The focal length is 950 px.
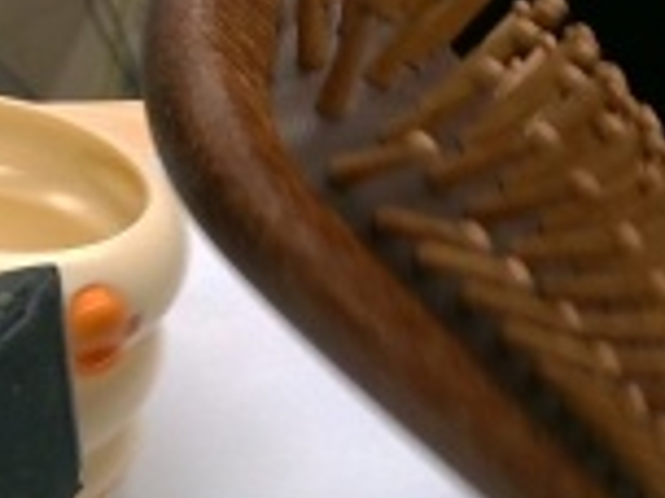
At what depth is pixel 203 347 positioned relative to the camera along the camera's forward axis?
36.5 centimetres

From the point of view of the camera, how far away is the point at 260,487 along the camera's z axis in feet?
1.020

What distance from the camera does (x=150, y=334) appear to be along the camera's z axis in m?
0.253

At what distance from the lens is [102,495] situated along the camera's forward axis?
0.869ft

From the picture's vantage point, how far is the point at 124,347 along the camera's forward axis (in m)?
0.224

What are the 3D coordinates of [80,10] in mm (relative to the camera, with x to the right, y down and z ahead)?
(-426, -409, 1654)

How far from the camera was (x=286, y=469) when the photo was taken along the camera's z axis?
0.322 m

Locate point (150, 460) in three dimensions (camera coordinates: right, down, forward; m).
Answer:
(-0.057, 0.067, 0.307)

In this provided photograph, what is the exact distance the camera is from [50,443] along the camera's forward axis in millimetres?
91

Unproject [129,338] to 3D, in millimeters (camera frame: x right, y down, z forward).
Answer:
(-46, 21, 224)

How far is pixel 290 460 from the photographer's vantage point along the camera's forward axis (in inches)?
12.82

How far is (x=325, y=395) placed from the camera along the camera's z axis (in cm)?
36.3

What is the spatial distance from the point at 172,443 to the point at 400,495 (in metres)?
0.080
